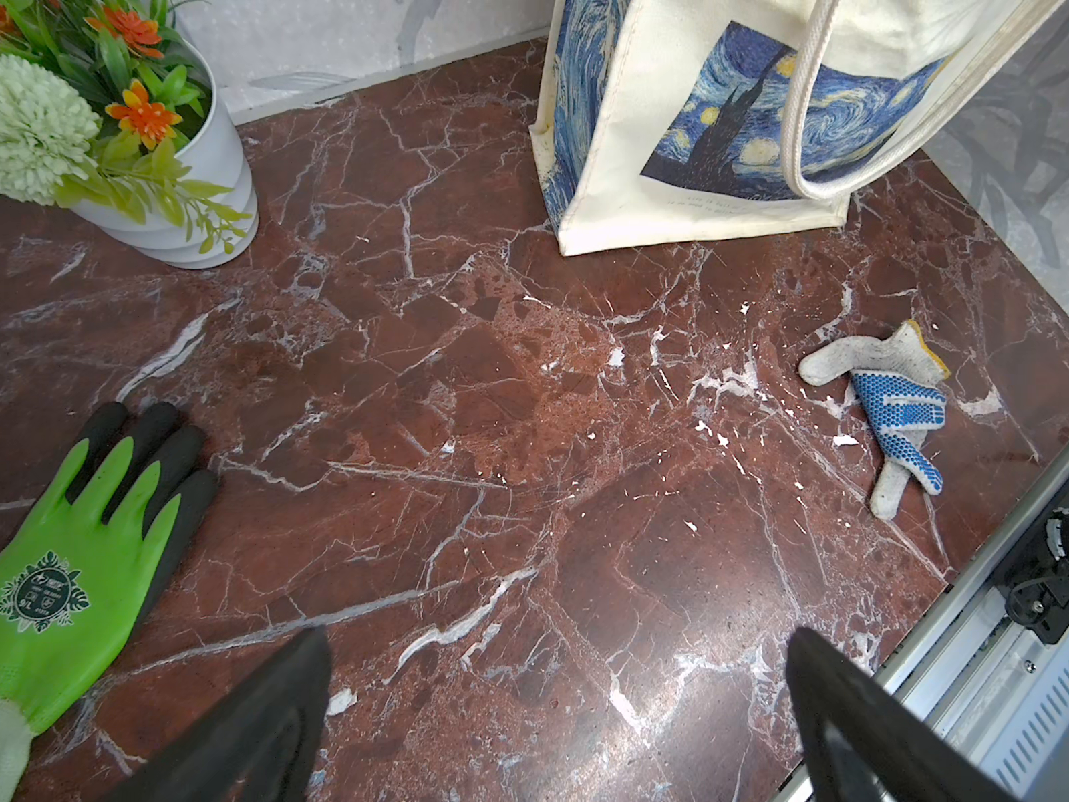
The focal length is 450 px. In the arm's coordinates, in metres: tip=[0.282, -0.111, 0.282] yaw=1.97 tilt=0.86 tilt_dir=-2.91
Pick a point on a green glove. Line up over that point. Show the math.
Green glove: at (47, 613)
Where the gripper would land: (497, 608)
Error right in the picture ≈ -0.279 m
Error up in the picture ≈ 0.000 m
Picture right, in the arm's axes = (cos(yaw), sin(yaw)) = (cos(1.97), sin(1.97)) = (-0.389, 0.921)
Picture up, in the arm's axes = (-sin(yaw), cos(yaw)) = (-0.921, -0.389)
Move = error right × picture right + error up × picture up = -0.279 × (-0.389, 0.921) + 0.000 × (-0.921, -0.389) = (0.109, -0.257) m
New position = tip + move = (0.282, -0.111) + (0.109, -0.257) = (0.391, -0.368) m
Distance to move = √(0.109² + (-0.257)²) = 0.279 m
Lined up before the move (within 0.02 m)? 0.279 ≥ 0.02, so no
